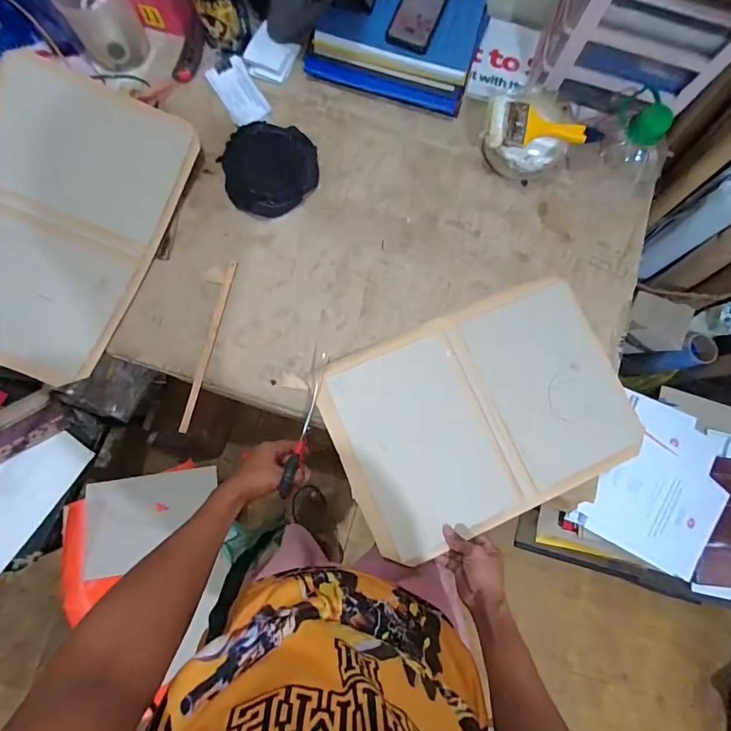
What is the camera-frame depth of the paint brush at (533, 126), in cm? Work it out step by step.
Edge pixels: (485, 135), (603, 135)
Actual span across the line of sight: about 19.7 cm
Apparent span = 603 - 485 = 118 px
Focal length: about 410 px
Depth = focal length * actual span / apparent span = 410 * 19.7 / 118 = 68.4 cm
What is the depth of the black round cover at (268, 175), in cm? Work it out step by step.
Edge pixels: (217, 160), (318, 160)
Actual span across the line of sight: about 17.9 cm
Apparent span = 318 - 217 = 101 px
Depth = focal length * actual span / apparent span = 410 * 17.9 / 101 = 72.7 cm
